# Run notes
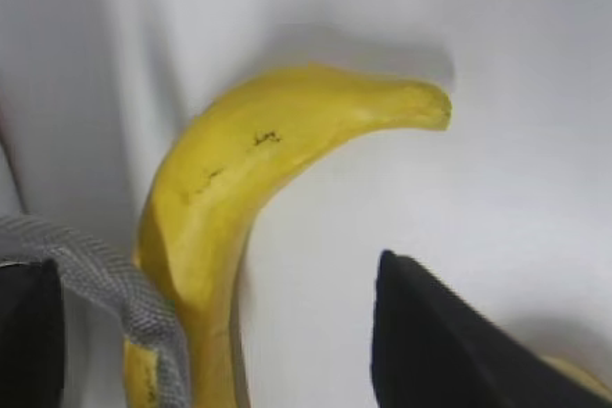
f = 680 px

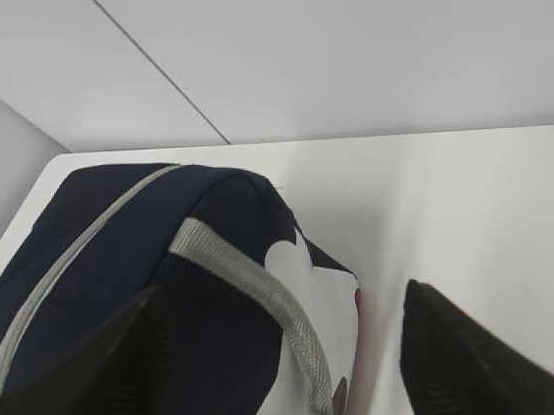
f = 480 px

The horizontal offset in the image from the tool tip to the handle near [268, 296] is 0.6 cm left.
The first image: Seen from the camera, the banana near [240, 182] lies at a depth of 21.2 cm.
